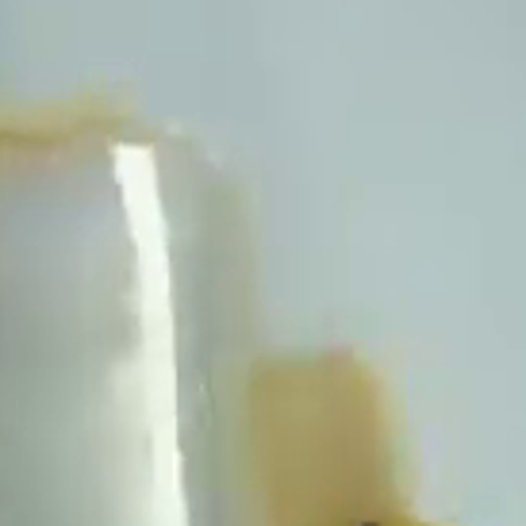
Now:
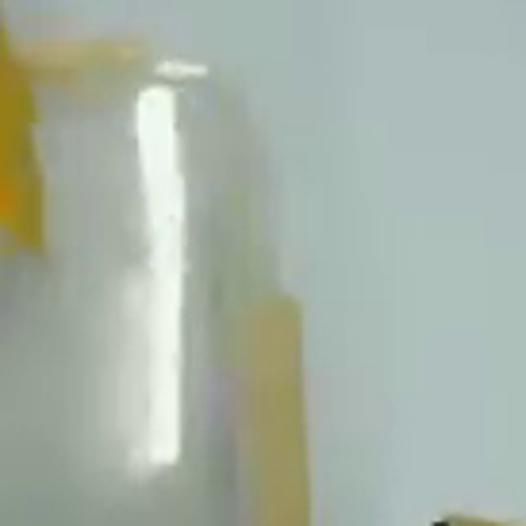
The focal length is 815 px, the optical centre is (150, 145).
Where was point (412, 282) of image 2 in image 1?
[414, 351]
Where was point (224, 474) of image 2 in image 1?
out of view
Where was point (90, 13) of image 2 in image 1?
[53, 97]
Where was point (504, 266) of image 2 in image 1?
[510, 325]
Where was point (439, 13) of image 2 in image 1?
[417, 70]
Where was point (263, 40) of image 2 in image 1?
[235, 113]
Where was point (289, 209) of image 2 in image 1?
[277, 286]
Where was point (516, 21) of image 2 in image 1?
[497, 70]
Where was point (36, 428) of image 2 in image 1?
out of view
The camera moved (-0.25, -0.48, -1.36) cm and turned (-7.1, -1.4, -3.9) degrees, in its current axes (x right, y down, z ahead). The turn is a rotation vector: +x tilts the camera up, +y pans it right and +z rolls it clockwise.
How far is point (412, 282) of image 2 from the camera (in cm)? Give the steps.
Same point in image 1: (414, 351)
Lens distortion: too large to triangulate
Depth by eye ~ 23.2 cm
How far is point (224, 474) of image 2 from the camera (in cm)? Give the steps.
Same point in image 1: out of view, so can't triangulate
Depth by eye ~ 21.0 cm
